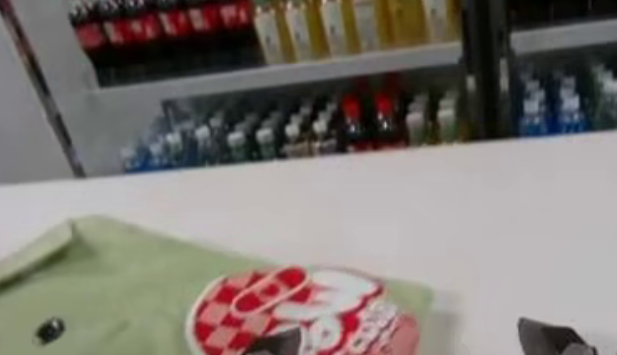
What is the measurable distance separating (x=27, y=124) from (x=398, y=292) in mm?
2349

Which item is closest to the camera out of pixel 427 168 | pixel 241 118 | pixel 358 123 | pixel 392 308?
pixel 392 308

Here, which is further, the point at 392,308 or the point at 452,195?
the point at 452,195

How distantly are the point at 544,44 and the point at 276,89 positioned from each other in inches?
29.08

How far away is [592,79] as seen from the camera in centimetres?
116.5

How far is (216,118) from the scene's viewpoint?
1492 mm

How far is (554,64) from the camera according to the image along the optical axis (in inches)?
50.55

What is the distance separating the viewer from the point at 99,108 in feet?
5.044

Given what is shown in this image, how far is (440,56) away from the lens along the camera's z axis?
3.700 feet

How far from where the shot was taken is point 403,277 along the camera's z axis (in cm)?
33.1

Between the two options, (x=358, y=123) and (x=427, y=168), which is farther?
(x=358, y=123)

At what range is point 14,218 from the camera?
0.558 m

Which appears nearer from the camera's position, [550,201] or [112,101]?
[550,201]

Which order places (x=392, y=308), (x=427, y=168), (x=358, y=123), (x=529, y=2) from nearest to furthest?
(x=392, y=308) < (x=427, y=168) < (x=529, y=2) < (x=358, y=123)

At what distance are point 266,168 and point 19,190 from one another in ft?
0.903

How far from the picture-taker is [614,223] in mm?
325

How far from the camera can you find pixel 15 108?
2348 mm

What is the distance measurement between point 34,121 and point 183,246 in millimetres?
2165

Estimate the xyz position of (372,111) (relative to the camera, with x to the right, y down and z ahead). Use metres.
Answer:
(0.153, -0.154, 1.308)

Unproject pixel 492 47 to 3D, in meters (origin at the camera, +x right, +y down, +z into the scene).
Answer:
(0.350, -0.247, 1.030)

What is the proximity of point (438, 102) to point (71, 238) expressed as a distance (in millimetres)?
1026

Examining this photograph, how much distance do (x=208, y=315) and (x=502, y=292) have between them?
170 millimetres

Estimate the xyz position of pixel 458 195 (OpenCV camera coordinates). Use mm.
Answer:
(113, 13, 404)
